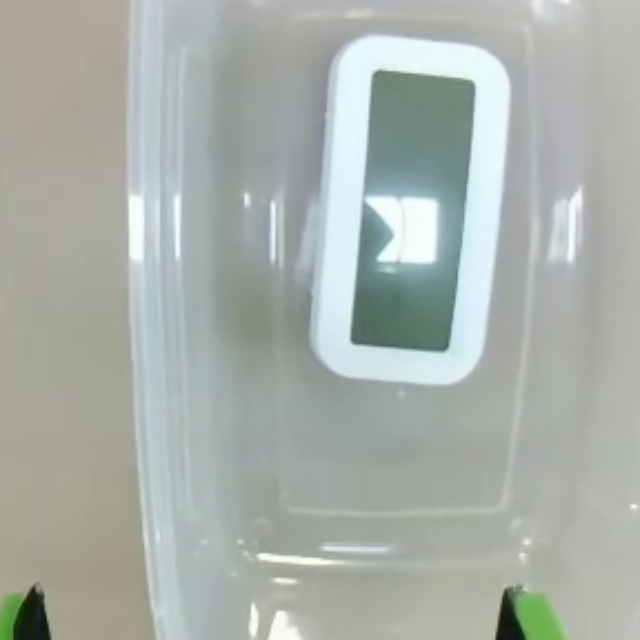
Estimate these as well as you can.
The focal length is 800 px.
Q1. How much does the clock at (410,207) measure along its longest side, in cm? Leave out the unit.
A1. 13.5

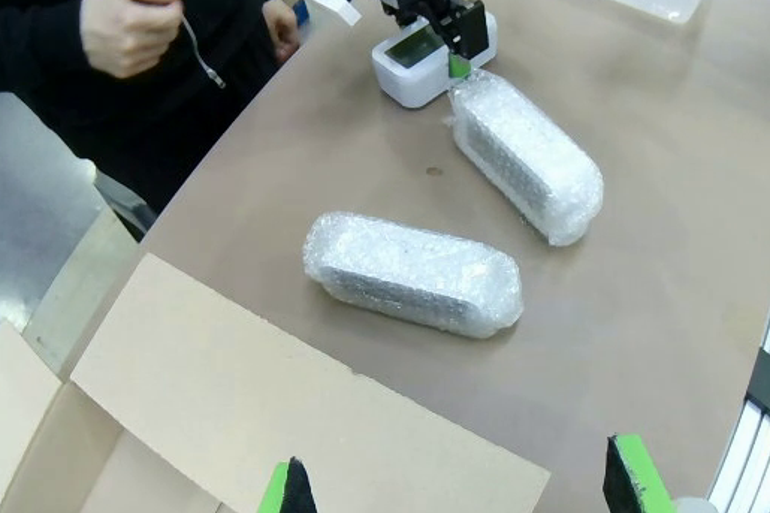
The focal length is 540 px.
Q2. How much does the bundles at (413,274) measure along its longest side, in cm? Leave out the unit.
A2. 17.7

